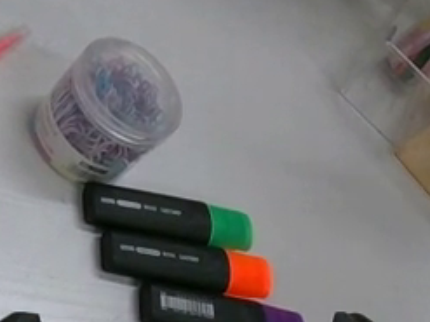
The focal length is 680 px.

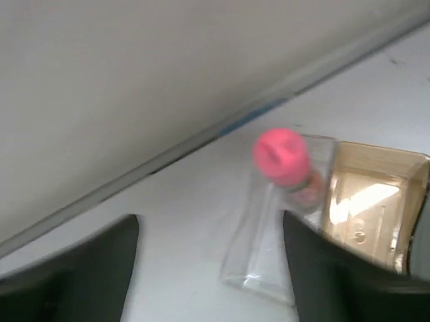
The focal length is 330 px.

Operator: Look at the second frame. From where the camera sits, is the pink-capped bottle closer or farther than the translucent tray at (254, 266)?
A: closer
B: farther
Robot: A
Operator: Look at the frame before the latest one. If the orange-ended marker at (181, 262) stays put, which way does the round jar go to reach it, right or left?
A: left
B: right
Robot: B
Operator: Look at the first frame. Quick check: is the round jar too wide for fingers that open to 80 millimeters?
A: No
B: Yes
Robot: A
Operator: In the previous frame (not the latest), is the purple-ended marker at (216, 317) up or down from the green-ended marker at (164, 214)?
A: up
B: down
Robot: B
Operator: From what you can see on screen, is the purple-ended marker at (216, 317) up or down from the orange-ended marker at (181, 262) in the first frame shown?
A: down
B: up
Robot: A
